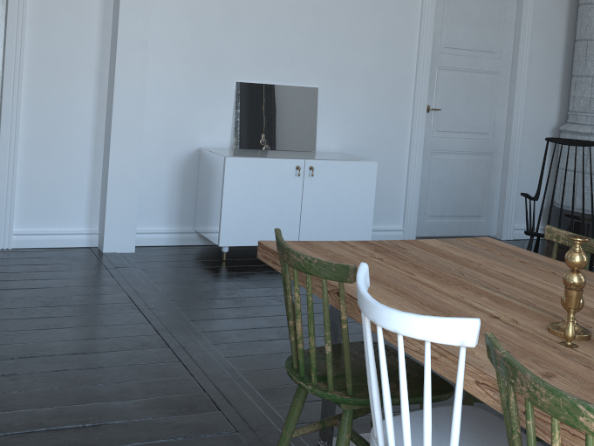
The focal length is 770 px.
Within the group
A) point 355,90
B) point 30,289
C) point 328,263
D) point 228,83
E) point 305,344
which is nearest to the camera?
point 328,263

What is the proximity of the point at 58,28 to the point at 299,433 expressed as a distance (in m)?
3.59

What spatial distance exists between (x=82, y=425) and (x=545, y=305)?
1.66m

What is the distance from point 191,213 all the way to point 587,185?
134 inches

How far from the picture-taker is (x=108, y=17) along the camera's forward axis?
17.0ft

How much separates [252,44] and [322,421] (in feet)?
12.2

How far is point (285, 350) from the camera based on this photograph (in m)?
3.80

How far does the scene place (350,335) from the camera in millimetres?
4104

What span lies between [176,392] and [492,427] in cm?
149

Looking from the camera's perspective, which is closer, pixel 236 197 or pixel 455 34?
pixel 236 197

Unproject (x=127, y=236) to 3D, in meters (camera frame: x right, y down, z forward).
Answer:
(-1.18, 0.10, 5.36)

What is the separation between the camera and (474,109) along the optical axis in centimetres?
676

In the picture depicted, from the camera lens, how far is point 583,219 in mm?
5615

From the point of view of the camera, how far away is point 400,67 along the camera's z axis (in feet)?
20.6

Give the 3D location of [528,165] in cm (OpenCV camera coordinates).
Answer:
(209, -53, 706)

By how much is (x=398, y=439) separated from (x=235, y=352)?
1.81 m

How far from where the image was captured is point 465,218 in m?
6.95

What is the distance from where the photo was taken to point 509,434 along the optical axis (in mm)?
1580

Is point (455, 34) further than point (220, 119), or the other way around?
point (455, 34)

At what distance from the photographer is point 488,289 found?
239 centimetres

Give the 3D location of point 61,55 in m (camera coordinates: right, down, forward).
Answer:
(-1.61, -1.14, 5.09)

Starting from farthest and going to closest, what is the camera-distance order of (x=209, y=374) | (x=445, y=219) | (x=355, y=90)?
1. (x=445, y=219)
2. (x=355, y=90)
3. (x=209, y=374)
